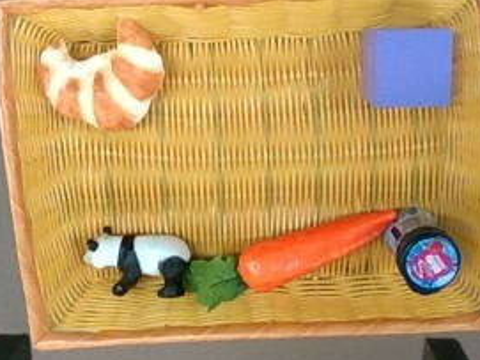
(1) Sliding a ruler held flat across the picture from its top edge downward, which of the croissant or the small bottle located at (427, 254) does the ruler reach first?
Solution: The croissant
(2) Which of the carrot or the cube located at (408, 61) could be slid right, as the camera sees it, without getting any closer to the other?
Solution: The cube
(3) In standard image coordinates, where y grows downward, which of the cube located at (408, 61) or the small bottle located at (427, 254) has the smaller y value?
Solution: The cube
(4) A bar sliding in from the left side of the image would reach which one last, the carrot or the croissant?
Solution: The carrot
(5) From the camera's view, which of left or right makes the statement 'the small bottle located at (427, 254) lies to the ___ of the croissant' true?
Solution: Right
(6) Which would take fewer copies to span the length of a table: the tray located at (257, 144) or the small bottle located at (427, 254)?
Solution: The tray
